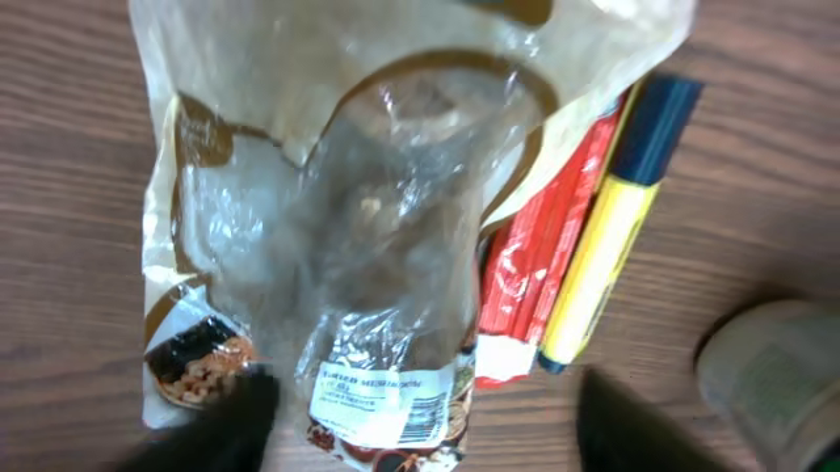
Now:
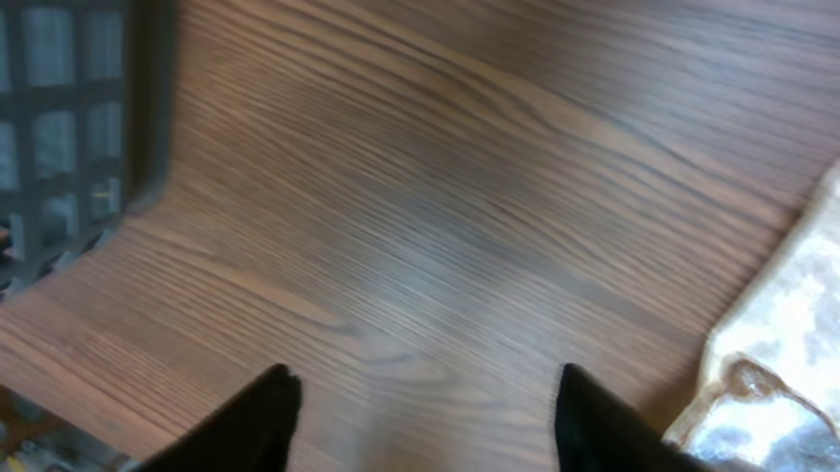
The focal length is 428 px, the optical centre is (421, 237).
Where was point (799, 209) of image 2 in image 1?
out of view
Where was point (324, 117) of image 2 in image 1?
out of view
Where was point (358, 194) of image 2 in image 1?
out of view
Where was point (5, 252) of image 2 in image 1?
out of view
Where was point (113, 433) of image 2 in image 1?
out of view
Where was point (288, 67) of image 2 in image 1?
out of view
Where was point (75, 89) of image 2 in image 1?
out of view
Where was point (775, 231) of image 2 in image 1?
out of view
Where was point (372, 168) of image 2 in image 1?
out of view
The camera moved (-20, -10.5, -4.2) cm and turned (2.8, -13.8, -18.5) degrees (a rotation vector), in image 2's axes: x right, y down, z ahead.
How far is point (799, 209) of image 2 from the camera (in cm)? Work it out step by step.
In image 1: out of view, so can't triangulate
Depth by eye ≈ 16.8 cm
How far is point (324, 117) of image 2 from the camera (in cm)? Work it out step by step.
In image 1: out of view, so can't triangulate
Depth by eye ≈ 21.0 cm
